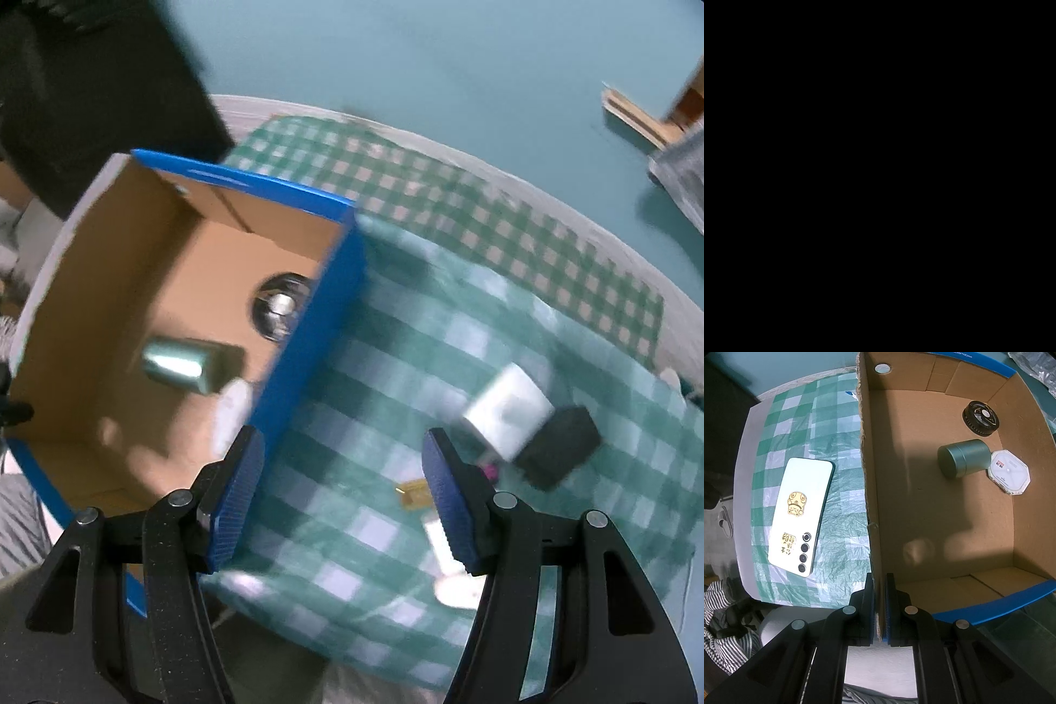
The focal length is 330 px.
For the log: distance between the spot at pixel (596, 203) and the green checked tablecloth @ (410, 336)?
23.2in.

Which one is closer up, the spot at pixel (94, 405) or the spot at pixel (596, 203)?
The spot at pixel (94, 405).

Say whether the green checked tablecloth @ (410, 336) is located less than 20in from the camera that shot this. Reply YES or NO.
YES.

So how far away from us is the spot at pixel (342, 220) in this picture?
7.5in.

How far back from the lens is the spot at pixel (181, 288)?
11.7in.

